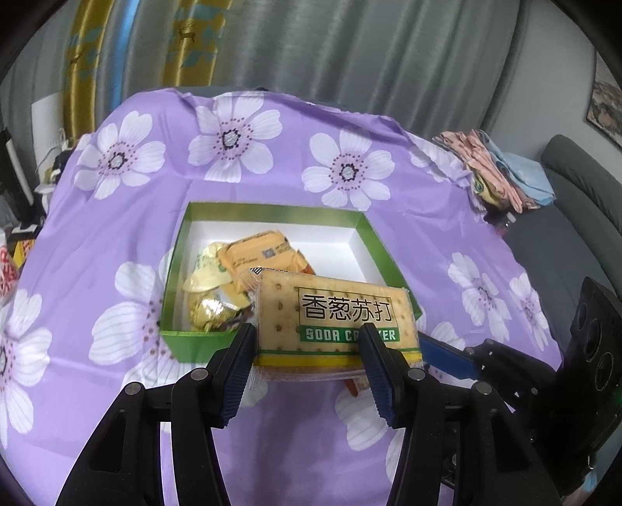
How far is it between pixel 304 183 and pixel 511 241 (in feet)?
2.329

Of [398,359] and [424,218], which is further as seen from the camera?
[424,218]

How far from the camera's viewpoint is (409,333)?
0.136 metres

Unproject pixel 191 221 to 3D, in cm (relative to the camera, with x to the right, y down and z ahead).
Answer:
(-16.7, -6.3, 30.9)

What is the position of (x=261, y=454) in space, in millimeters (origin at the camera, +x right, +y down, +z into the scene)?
(-43, 174, 168)

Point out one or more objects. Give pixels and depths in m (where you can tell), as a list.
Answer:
- orange packet (264, 253): 0.262 m
- green box (271, 212): 0.338 m
- grey sofa (575, 233)
- orange-red packet (356, 385): 0.223 m
- soda cracker pack (334, 311): 0.124 m

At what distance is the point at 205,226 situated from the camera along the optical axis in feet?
1.068

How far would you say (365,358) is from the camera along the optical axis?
101mm

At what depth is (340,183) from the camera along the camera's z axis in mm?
568

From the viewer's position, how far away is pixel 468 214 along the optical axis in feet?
2.166

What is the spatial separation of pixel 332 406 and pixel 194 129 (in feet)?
1.879

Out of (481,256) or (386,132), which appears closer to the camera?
(386,132)

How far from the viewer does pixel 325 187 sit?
559 millimetres

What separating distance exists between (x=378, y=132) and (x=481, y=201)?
0.446m

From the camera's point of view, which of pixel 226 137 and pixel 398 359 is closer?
pixel 398 359

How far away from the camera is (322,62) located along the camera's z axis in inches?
27.14

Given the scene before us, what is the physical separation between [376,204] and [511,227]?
0.535 meters

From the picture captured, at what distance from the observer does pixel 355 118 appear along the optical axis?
486 mm
